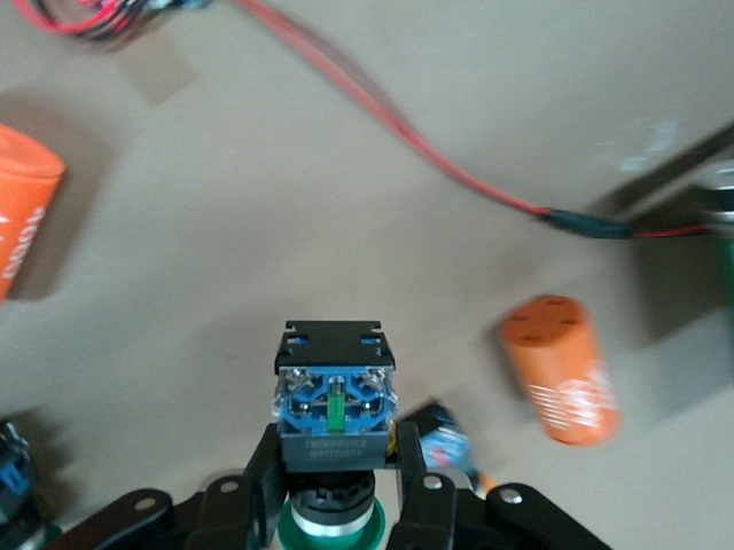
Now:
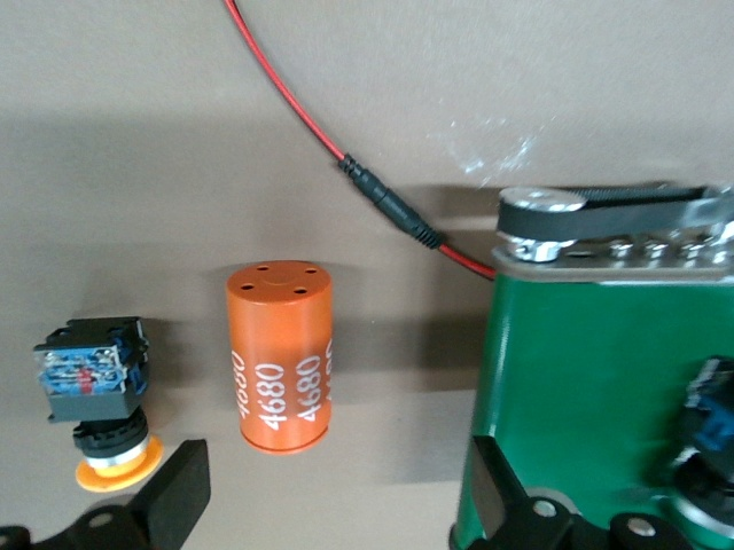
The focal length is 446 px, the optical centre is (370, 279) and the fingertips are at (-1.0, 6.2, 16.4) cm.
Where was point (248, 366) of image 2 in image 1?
[555, 391]
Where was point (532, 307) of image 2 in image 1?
out of view
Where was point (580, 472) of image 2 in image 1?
out of view
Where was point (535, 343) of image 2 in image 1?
out of view
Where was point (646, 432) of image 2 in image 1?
out of view
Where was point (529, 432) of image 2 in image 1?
out of view
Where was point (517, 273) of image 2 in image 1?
out of view
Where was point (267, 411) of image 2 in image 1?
[583, 416]
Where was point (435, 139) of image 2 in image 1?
[595, 160]
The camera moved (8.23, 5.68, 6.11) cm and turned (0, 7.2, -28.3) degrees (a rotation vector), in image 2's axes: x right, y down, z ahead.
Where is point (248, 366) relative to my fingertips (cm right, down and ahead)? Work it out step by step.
In image 1: (555, 391)
Lens distortion: small
Without the rotation = (555, 391) rotated by (0, -7.2, 28.3) degrees = (423, 446)
Disparity in x = 423 − 248 = 175 px
Pixels from centre = 423 − 370 = 53 px
Depth = (focal length × move right − pixels from centre × move ahead) / disparity = (446 × 8.23 − 53 × 6.11) / 175 = (3670.58 − 323.83) / 175 = 3346.75 / 175 = 19.1 cm
Right of the camera = (x − centre x) × depth / focal length = (248 − 370) × 19.1 / 446 = -5.2 cm
Down from the camera = (y − centre y) × depth / focal length = (366 − 279) × 19.1 / 446 = 3.7 cm
From the fingertips = (right, down, depth) − fingertips = (-5.2, 3.7, 19.1) − (-1.0, 6.2, 16.4) = (-4.2, -2.5, 2.7) cm
Between the fingers? no
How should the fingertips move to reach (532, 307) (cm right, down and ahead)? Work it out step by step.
In image 1: out of view, so can't triangulate
Depth ≈ 16.0 cm
Right of the camera = (x − centre x) × depth / focal length = (532 − 370) × 16.0 / 446 = 5.8 cm
Down from the camera = (y − centre y) × depth / focal length = (307 − 279) × 16.0 / 446 = 1.0 cm
From the fingertips = (right, down, depth) − fingertips = (5.8, 1.0, 16.0) − (-1.0, 6.2, 16.4) = (6.8, -5.2, -0.4) cm
Between the fingers? no
